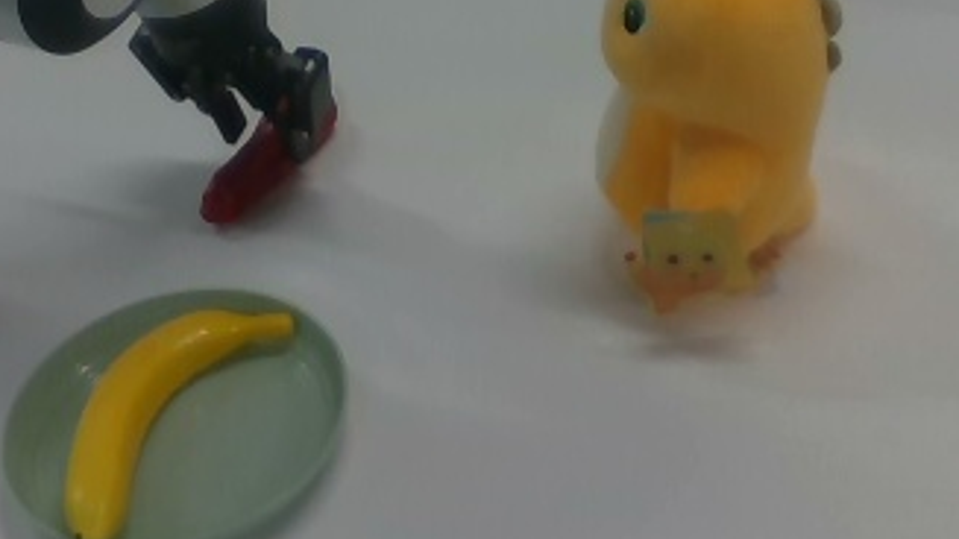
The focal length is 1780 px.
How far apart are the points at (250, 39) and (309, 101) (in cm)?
5.5
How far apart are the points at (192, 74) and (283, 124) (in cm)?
6.7
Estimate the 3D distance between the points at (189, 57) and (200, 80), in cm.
6.2
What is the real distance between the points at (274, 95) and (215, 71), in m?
0.040
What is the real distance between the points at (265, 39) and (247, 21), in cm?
2.4
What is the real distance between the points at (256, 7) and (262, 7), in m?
0.008
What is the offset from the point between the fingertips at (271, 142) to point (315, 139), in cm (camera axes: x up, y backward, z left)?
0.3, 2.6, -3.1
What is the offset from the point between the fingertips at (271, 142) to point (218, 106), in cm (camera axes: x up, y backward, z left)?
2.4, 1.4, 3.4
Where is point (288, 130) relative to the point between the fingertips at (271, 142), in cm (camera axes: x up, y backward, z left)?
1.1, 5.2, -1.5
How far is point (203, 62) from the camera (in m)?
1.077
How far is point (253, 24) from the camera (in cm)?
108.0
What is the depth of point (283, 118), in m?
1.135
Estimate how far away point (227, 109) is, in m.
1.192
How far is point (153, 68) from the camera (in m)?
1.161
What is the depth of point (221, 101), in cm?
118.3
